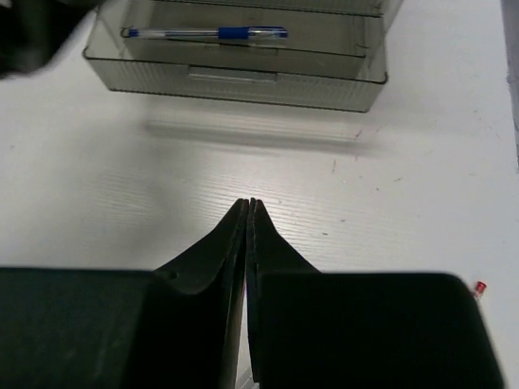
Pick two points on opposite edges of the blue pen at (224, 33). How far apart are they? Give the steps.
Real span ≈ 15.8 cm
Edges: (121, 33), (287, 33)
Apparent span = 287 − 121 = 166 px
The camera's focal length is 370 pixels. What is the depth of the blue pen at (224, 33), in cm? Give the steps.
Distance = focal length × real span ÷ apparent span = 370 × 15.8 ÷ 166 = 35.2 cm
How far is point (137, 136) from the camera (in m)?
0.383
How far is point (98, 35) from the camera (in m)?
0.313
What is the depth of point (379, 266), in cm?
33.7
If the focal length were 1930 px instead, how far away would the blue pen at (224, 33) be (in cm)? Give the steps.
Distance = focal length × real span ÷ apparent span = 1930 × 15.8 ÷ 166 = 183.7 cm
